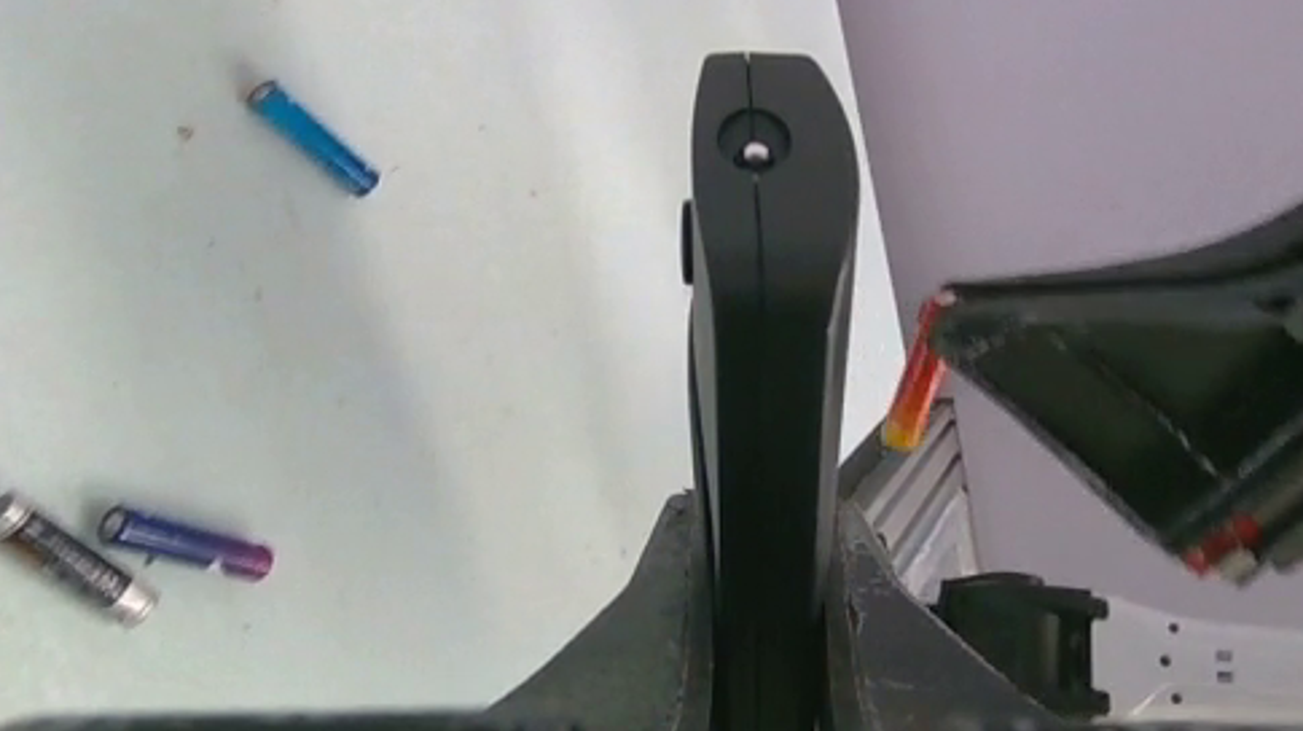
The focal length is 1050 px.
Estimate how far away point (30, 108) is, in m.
0.243
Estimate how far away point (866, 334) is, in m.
0.721
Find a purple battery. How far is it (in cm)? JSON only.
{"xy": [124, 528], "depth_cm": 24.7}
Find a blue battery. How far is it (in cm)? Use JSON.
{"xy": [270, 98], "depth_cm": 29.5}
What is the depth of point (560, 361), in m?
0.416
